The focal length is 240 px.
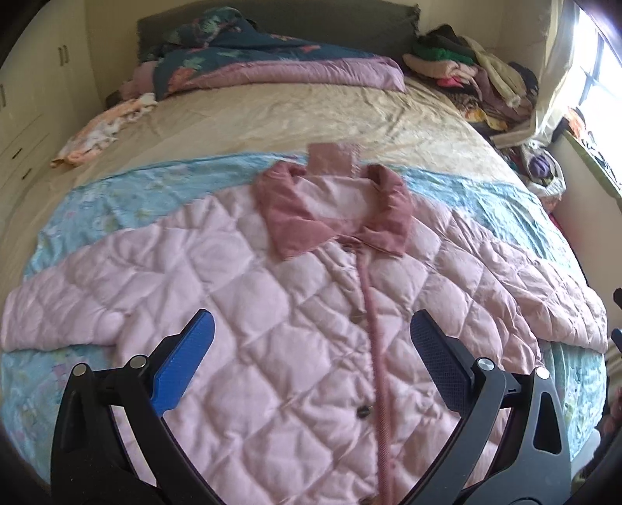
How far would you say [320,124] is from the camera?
585mm

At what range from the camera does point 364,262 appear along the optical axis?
28.9 cm

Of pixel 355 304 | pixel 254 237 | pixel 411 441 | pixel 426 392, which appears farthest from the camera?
pixel 254 237

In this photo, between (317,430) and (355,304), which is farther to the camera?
(355,304)

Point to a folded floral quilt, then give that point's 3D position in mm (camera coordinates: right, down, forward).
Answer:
(271, 58), at (-173, -846, 816)

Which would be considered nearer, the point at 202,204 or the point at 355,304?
the point at 355,304

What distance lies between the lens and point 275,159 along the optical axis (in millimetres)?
435

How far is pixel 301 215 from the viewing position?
1.052ft

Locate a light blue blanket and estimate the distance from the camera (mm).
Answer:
(128,198), 378 mm

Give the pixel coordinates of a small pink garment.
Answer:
[104, 128]

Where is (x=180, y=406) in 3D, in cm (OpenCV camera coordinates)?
(-12.3, 15.1, 16.5)

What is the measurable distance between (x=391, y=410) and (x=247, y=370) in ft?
0.464

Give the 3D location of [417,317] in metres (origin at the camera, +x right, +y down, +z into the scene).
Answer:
(0.052, 0.034, 0.105)

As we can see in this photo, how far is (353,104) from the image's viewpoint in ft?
2.342

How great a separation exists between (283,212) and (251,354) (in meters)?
0.186

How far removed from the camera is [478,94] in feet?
3.340

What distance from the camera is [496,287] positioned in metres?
0.255

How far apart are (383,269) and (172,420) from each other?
28.9cm

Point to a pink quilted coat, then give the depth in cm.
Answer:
(271, 310), 24.3 cm

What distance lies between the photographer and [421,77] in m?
1.199

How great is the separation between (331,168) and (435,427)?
38.8cm
